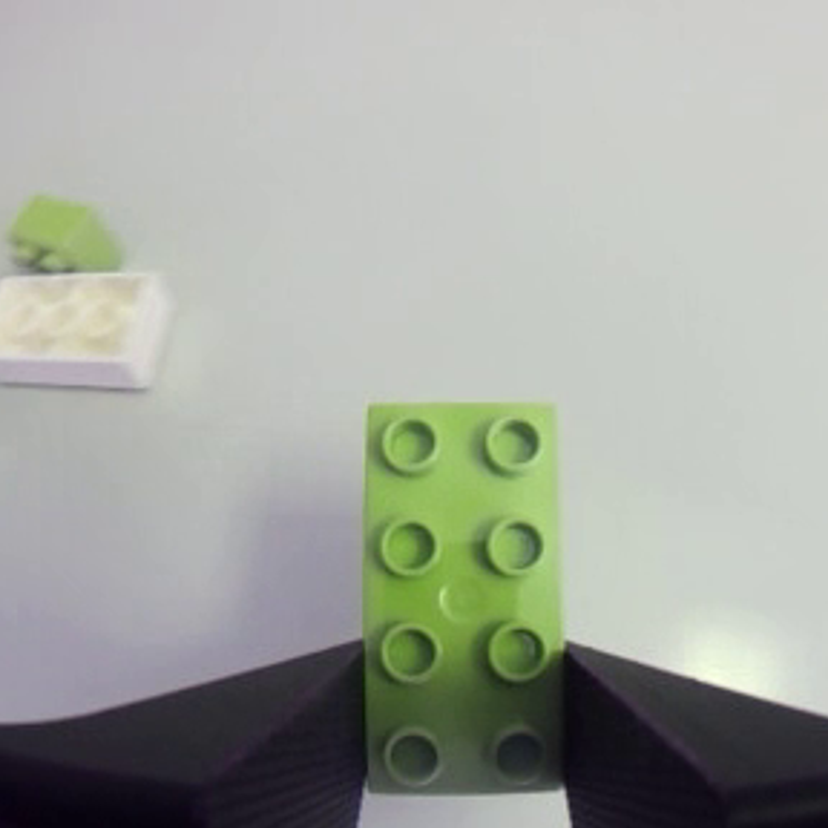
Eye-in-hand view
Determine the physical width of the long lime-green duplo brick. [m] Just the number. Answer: 0.031
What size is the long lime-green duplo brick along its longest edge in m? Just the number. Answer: 0.063
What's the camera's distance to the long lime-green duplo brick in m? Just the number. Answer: 0.100
